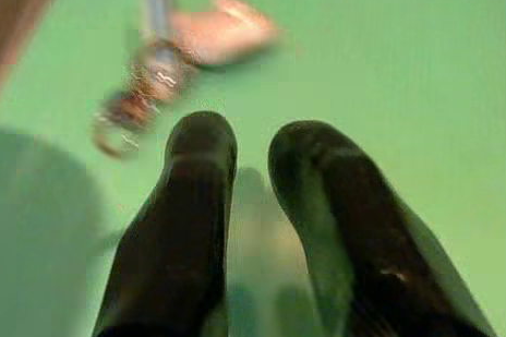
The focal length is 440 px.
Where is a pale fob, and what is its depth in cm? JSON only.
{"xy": [217, 37], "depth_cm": 18.4}
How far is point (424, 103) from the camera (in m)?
0.185
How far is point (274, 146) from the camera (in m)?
0.102
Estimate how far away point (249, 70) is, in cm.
19.9
